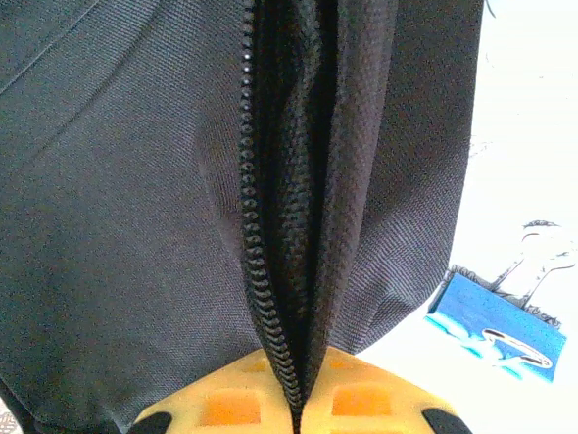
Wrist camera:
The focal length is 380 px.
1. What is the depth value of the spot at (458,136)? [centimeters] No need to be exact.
About 13 cm.
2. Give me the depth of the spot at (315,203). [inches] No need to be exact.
About 3 in.
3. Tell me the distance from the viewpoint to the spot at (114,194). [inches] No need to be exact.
About 7 in.
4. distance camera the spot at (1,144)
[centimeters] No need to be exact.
About 19 cm.
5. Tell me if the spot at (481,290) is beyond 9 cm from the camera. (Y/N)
Y.
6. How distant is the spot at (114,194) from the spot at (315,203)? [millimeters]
About 138 mm.
